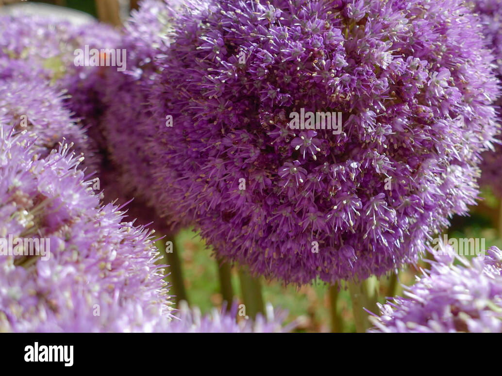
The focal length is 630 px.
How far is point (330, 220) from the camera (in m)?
0.27
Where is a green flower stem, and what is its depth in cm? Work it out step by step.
Pixel: (175, 269)
Edges: (168, 235), (180, 301)
Apparent span = sqrt((180 - 168)^2 + (301 - 235)^2) = 67 px
Real span ≈ 4.4 cm
Depth = focal length * real span / apparent span = 630 * 4.4 / 67 = 41.4 cm
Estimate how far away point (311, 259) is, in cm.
28.0
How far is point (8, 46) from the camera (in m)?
0.37
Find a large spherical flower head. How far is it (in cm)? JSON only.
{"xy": [343, 77], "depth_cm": 26.5}
